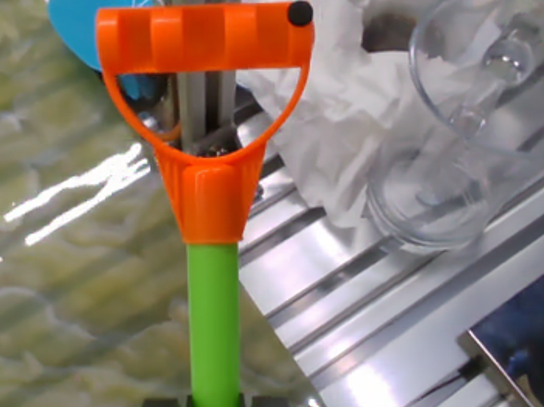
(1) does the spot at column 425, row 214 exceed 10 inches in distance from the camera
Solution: Yes.
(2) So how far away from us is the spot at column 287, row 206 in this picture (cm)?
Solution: About 41.4 centimeters.
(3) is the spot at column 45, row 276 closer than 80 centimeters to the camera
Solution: Yes.
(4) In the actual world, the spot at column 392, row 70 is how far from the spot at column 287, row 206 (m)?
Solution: About 0.098 meters.
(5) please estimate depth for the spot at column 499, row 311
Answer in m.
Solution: About 0.387 meters.
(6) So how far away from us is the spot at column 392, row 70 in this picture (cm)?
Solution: About 40.5 centimeters.
